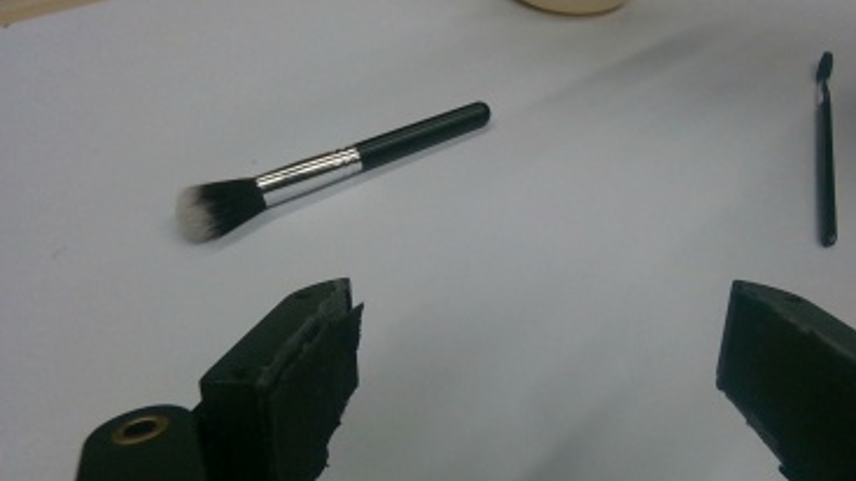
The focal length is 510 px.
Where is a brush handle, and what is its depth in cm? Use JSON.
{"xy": [407, 141], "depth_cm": 24.0}
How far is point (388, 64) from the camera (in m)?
0.292
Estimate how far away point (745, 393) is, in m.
0.090
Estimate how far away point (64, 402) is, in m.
0.161
